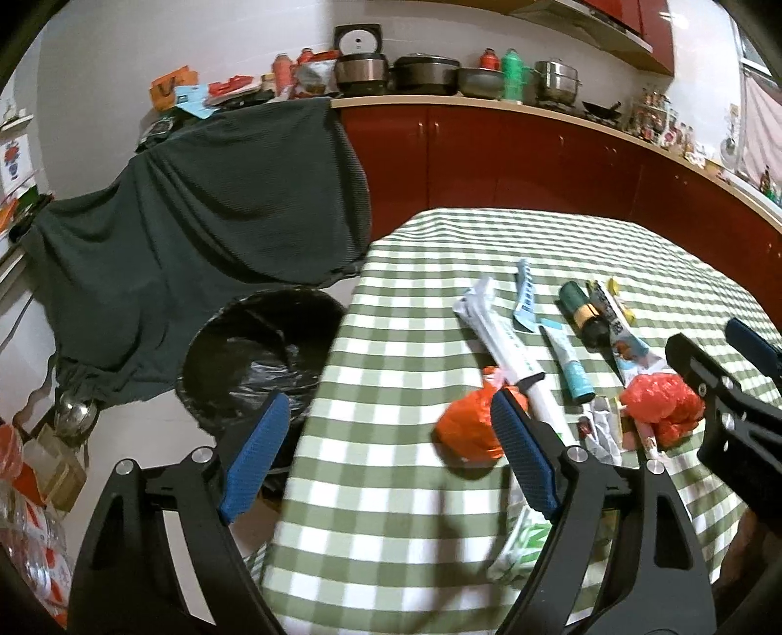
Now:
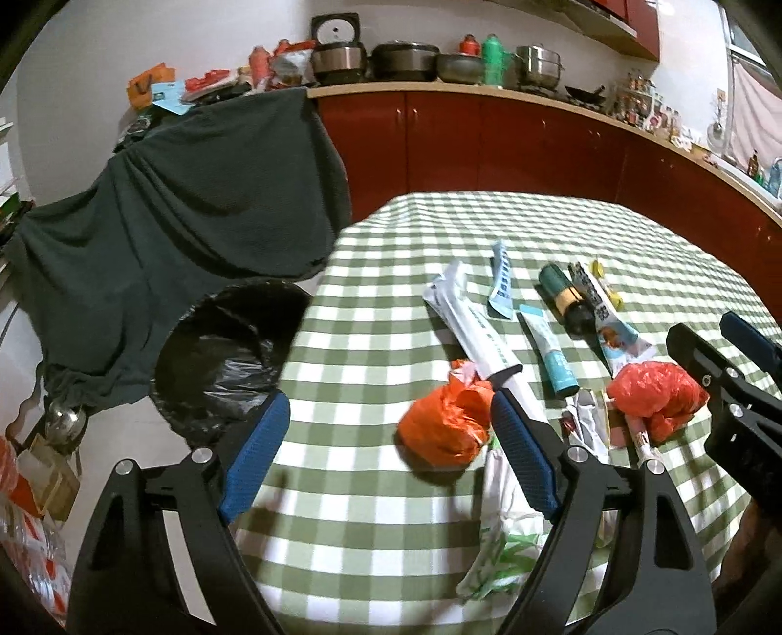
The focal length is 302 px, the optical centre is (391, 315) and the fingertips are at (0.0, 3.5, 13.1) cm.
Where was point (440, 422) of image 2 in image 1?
[477, 421]
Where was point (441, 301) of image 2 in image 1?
[472, 313]
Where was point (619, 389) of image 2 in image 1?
[631, 396]
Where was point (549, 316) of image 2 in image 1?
[568, 330]
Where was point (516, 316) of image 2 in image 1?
[539, 329]
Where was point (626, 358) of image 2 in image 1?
[638, 369]
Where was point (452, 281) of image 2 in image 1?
[483, 295]
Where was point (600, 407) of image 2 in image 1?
[614, 412]
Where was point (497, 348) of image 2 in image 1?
[524, 357]
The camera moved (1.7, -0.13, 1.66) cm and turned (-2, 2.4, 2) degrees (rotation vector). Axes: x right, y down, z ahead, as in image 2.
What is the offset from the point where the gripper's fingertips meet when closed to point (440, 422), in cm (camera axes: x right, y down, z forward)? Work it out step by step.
Same point in image 1: (477, 421)
Lens distortion: too large to triangulate
Depth ≈ 12.4 cm
Right of the camera ≈ 2.1 cm
Down from the camera ≈ 4.6 cm
From the fingertips = (right, down, depth) - fingertips = (2.1, 4.6, 12.4) - (0.0, 3.5, 13.1) = (2.1, 1.1, -0.7) cm
Between the fingers? maybe
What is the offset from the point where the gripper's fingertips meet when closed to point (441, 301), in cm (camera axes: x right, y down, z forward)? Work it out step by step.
Same point in image 1: (472, 313)
Lens distortion: too large to triangulate
Depth ≈ 20.6 cm
Right of the camera = (x - centre x) · depth / focal length = (441 - 391) · 20.6 / 302 = 3.4 cm
Down from the camera = (y - centre y) · depth / focal length = (301 - 315) · 20.6 / 302 = -1.0 cm
From the fingertips = (right, down, depth) - fingertips = (3.4, -1.0, 20.6) - (0.0, 3.5, 13.1) = (3.4, -4.5, 7.5) cm
Between the fingers? no
